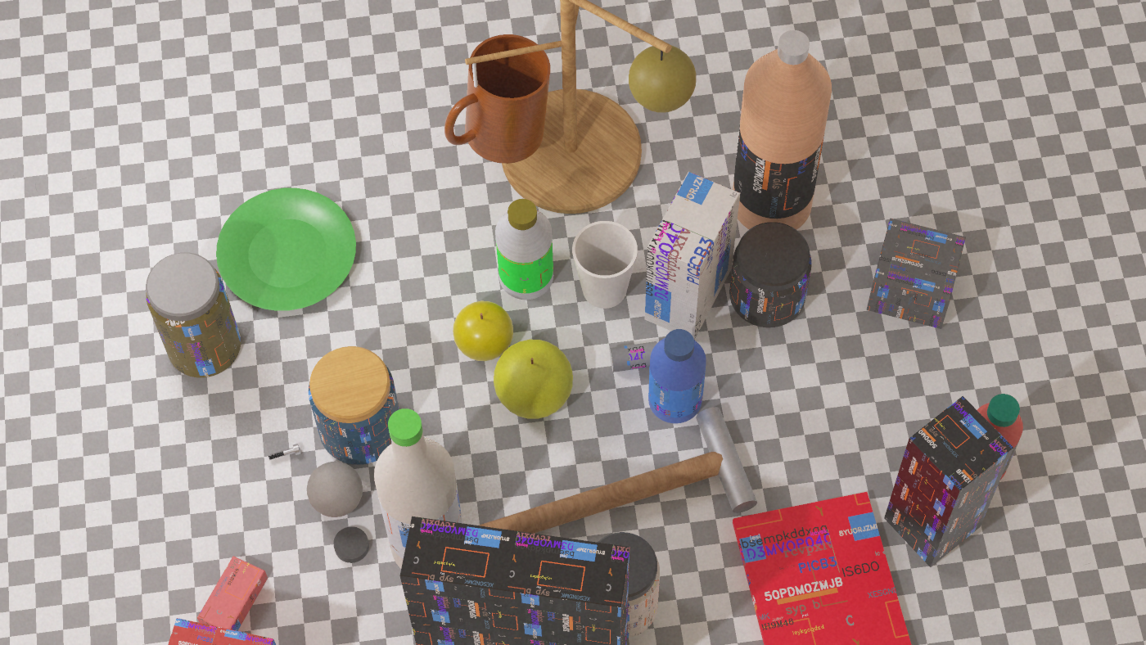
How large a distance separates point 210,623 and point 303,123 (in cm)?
59.8

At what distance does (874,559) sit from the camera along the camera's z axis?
2229 mm

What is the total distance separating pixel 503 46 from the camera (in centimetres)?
232.4

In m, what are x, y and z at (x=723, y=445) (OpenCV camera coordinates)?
(0.154, 0.126, 2.270)

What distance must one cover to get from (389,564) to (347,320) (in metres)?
0.283

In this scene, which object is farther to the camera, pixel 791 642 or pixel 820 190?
pixel 820 190

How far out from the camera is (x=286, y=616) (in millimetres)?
2221

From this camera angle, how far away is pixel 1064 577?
2.230 m

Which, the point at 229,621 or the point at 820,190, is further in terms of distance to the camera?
the point at 820,190

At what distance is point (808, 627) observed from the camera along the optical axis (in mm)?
2198

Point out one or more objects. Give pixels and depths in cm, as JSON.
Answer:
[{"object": "bottle", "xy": [525, 250], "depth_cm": 228.6}, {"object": "jar", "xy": [770, 275], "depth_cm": 227.8}]

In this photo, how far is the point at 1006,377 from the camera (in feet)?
7.645

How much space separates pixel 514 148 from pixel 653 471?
37.7cm

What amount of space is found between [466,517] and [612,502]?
0.152 m

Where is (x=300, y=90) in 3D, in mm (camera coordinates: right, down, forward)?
(-309, -262, 2500)

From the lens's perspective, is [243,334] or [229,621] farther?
[243,334]

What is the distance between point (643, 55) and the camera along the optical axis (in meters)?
2.153

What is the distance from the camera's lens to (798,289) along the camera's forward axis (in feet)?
7.525
